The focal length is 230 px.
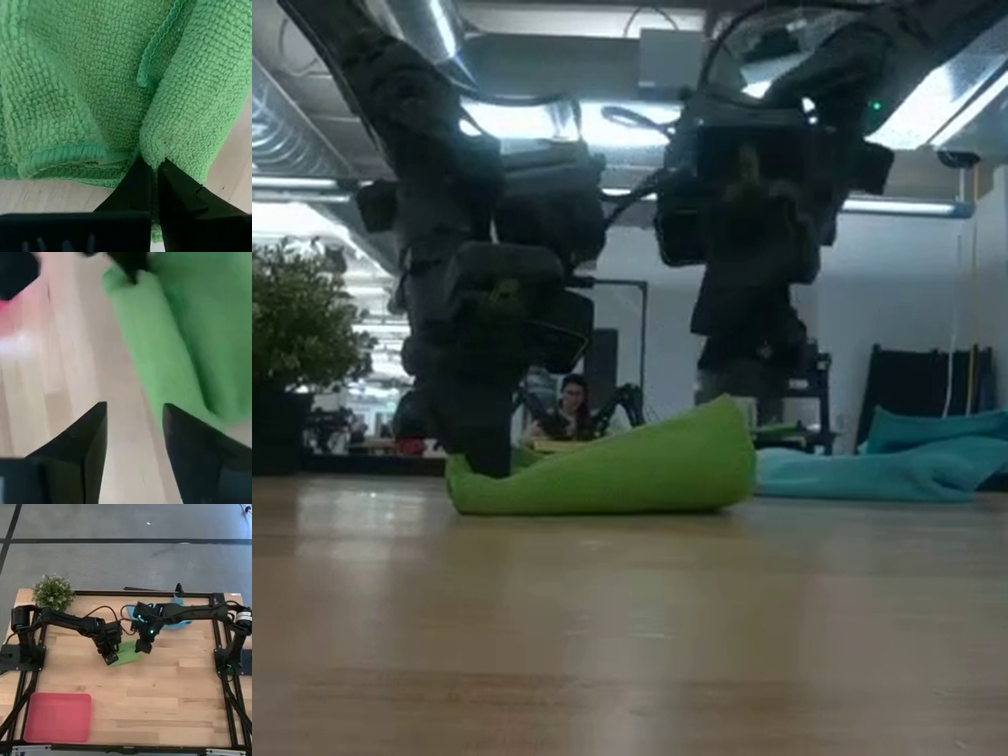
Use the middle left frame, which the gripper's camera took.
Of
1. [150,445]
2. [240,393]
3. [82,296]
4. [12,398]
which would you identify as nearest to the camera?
[240,393]

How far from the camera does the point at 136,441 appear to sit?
0.220 meters

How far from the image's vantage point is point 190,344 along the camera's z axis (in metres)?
0.184

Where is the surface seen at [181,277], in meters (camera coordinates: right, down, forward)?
(0.045, -0.082, 0.188)

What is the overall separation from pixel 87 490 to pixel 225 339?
147 millimetres

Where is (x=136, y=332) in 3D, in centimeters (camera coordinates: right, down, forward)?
(0.8, -3.7, 18.6)

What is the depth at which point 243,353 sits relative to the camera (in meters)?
0.167

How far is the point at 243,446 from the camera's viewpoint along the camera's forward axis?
0.222 feet

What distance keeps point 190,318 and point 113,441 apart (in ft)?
0.459

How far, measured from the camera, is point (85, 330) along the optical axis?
0.251m

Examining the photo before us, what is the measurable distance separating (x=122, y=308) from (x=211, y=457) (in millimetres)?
155

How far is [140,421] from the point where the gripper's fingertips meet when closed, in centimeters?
11.1

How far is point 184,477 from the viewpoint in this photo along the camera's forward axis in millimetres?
81

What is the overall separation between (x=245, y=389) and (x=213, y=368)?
2.6 cm

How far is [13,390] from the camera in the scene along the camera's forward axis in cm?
32.9

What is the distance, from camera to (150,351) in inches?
7.08

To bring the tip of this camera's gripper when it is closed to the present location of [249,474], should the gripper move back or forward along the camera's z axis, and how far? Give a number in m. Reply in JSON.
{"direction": "back", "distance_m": 0.060}

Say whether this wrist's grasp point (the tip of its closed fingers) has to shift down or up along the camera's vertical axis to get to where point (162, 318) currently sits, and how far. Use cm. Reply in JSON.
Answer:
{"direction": "up", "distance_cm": 6.5}

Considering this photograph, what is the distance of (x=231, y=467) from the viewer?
0.056 metres

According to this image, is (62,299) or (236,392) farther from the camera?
(62,299)

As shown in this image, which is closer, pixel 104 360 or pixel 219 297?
pixel 219 297

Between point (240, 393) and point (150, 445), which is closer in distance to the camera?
point (240, 393)

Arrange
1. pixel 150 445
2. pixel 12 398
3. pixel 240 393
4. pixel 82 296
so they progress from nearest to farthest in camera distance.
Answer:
pixel 240 393
pixel 150 445
pixel 82 296
pixel 12 398

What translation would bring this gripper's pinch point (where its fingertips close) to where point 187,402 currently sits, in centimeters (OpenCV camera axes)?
(4.1, 0.0, 6.0)

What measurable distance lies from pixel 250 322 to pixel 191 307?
0.044 meters

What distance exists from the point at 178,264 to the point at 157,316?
0.160ft

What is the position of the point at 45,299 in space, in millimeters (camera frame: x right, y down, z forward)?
(-103, -101, 286)
